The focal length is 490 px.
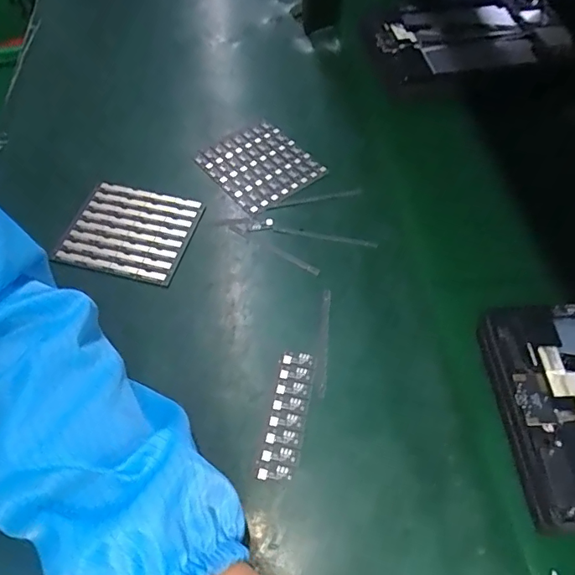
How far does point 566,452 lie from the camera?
0.317m

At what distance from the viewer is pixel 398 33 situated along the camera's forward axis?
2.023 feet

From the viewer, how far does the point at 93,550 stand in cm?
23.1

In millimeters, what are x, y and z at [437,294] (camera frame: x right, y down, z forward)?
(131, 6, 428)

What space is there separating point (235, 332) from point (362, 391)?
4.37 inches

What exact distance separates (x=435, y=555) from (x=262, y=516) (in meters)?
0.110

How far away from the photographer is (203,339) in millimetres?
393

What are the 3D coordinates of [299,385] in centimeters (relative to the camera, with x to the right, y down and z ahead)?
(0.9, 7.2, 36.2)

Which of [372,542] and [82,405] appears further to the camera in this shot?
[372,542]

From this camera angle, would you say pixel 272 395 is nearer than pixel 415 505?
No

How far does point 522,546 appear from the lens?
0.308m

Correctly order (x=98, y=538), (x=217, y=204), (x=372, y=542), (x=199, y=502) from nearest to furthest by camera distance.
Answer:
(x=98, y=538), (x=199, y=502), (x=372, y=542), (x=217, y=204)

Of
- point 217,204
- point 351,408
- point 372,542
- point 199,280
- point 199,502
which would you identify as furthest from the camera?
point 217,204

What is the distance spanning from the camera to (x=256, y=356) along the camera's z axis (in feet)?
1.253

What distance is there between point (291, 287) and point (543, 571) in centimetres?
25.9

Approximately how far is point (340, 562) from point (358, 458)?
0.212ft

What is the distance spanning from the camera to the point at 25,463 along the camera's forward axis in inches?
10.03

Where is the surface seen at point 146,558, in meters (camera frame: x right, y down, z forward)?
(-0.067, 0.128, 0.232)

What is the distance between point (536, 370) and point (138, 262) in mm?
324

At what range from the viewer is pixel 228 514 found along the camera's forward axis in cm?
26.8

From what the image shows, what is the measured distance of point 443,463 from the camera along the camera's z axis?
33.3 cm

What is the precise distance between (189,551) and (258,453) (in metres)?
0.100

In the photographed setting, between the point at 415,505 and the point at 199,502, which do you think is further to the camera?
the point at 415,505
